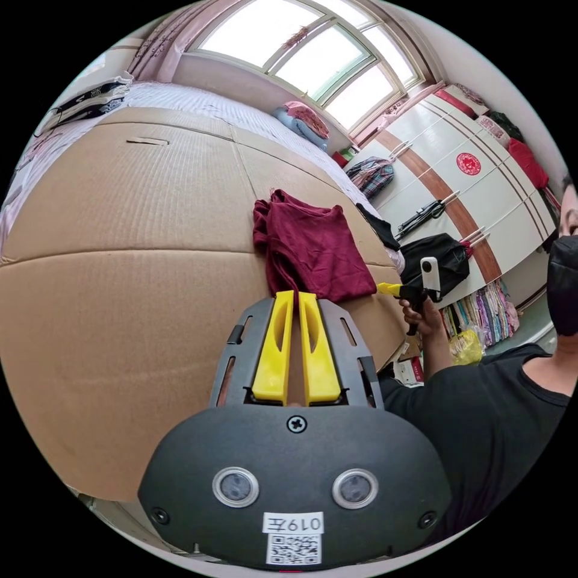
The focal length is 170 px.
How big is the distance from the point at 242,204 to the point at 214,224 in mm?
106

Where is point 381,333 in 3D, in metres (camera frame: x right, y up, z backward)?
(0.257, -0.115, -0.442)

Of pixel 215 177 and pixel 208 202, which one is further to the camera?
pixel 215 177

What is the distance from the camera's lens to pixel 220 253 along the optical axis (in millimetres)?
245

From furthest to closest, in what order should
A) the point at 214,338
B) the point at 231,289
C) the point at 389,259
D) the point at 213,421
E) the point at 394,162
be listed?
1. the point at 394,162
2. the point at 389,259
3. the point at 231,289
4. the point at 214,338
5. the point at 213,421

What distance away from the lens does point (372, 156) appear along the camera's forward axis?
2.111 meters

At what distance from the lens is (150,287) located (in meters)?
0.163

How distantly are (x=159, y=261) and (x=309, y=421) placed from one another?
239 mm

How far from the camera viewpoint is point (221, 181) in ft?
1.071

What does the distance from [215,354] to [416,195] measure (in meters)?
3.009

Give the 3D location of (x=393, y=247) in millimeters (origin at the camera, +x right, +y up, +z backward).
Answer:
(831, 381, -1221)

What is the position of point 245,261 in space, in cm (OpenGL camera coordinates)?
(-7.5, 5.3, -26.8)

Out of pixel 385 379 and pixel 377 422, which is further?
pixel 385 379

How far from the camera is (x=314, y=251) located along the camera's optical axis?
1.145 ft

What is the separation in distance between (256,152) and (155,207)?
556 millimetres

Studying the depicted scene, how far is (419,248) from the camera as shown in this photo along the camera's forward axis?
1837 mm

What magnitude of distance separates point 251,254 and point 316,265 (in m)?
0.129

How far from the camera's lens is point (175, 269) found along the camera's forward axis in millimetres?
191

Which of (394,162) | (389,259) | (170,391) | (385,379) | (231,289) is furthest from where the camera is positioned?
(394,162)

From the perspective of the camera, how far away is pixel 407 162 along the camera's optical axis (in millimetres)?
1844

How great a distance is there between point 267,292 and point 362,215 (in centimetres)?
95.5

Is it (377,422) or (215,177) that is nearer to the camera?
(377,422)

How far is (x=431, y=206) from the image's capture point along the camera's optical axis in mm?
1684
